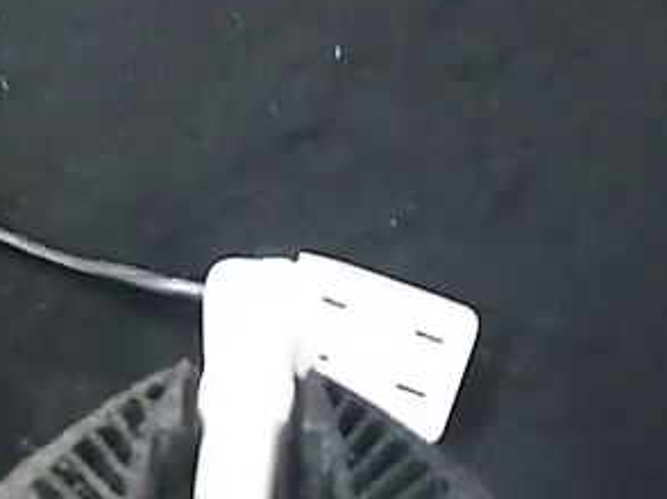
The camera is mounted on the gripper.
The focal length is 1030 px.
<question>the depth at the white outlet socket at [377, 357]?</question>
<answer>0.212 m, roughly.</answer>
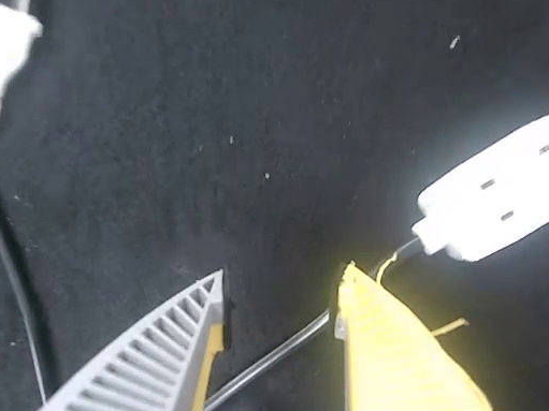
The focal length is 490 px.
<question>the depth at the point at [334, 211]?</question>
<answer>0.174 m, roughly.</answer>
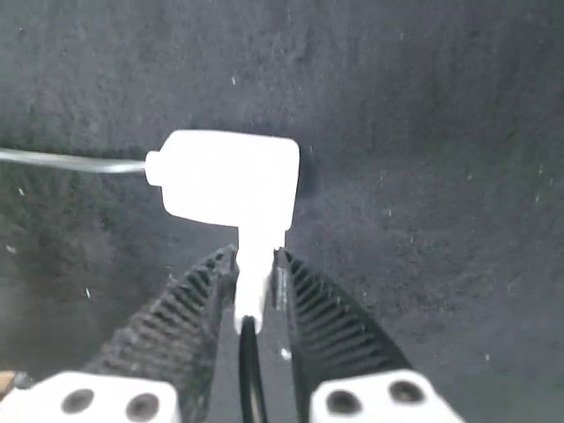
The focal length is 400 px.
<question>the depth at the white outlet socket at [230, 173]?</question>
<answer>0.137 m, roughly.</answer>
